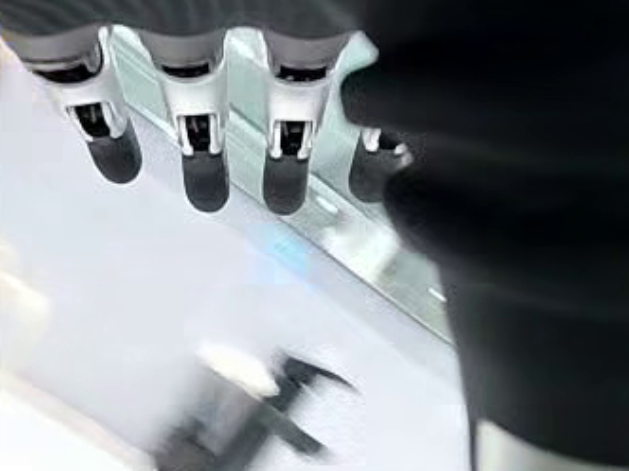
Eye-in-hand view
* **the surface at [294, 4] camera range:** 0.080 m
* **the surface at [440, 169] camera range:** 0.068 m
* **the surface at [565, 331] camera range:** 0.065 m
